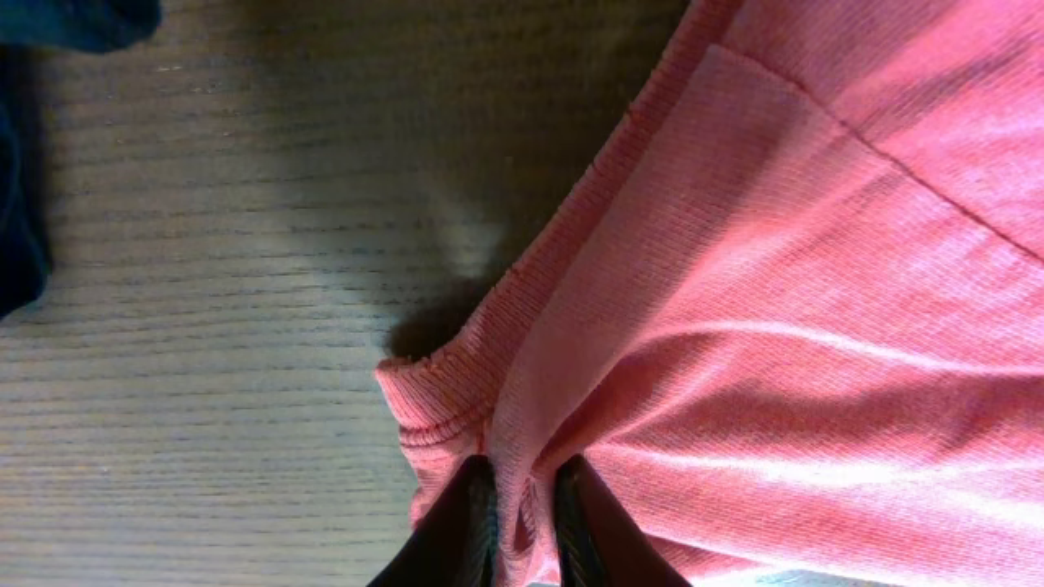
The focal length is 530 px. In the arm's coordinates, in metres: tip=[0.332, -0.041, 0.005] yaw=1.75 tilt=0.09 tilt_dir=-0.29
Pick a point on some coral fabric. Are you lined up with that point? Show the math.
Coral fabric: pixel (756, 333)
Where the gripper would land: (521, 481)
Gap right in the image: about 0.039 m
Gap up in the image: about 0.026 m
Image right, in the arm's axes = (cos(yaw), sin(yaw)) = (cos(1.75), sin(1.75)) = (-0.178, 0.984)
Image up, in the arm's axes = (-sin(yaw), cos(yaw)) = (-0.984, -0.178)
Move = gap right * image right + gap up * image up = 0.039 * (-0.178, 0.984) + 0.026 * (-0.984, -0.178) = (-0.033, 0.034) m
Goal = tip + move = (0.332, -0.041) + (-0.033, 0.034) = (0.299, -0.007) m
Length of the move = sqrt((-0.033)^2 + 0.034^2) = 0.047 m
Lined up (within 0.02 m)? 0.047 >= 0.02, so no
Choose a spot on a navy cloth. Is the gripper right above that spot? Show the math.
Navy cloth: pixel (88, 25)
Where the gripper would land: (521, 481)
Gap right in the image: about -0.044 m
Gap up in the image: about 0.073 m
Image right, in the arm's axes = (cos(yaw), sin(yaw)) = (cos(1.75), sin(1.75)) = (-0.178, 0.984)
Image up, in the arm's axes = (-sin(yaw), cos(yaw)) = (-0.984, -0.178)
Move = gap right * image right + gap up * image up = -0.044 * (-0.178, 0.984) + 0.073 * (-0.984, -0.178) = (-0.064, -0.056) m
Goal = tip + move = (0.332, -0.041) + (-0.064, -0.056) = (0.268, -0.097) m
Length of the move = sqrt((-0.064)^2 + (-0.056)^2) = 0.085 m
Lined up (within 0.02 m)? 0.085 >= 0.02, so no
